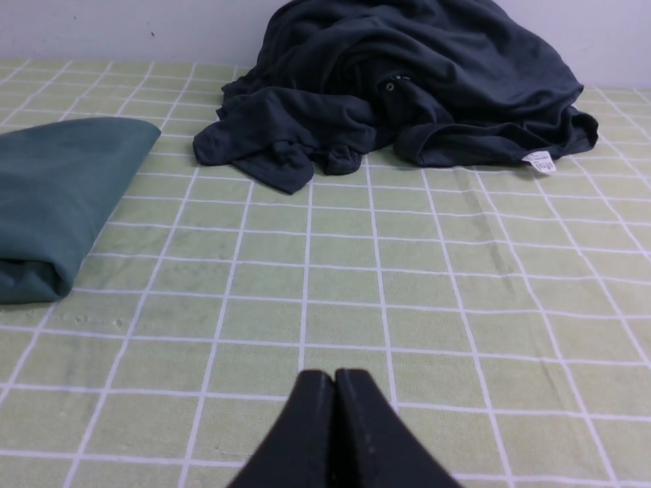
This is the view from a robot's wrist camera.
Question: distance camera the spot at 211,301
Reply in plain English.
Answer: 37.1 cm or so.

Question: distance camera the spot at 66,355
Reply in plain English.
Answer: 32.9 cm or so.

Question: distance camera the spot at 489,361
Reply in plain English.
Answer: 34.1 cm or so.

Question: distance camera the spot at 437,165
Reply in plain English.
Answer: 54.5 cm or so.

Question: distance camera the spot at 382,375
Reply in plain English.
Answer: 32.7 cm or so.

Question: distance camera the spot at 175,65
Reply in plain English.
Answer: 72.5 cm or so.

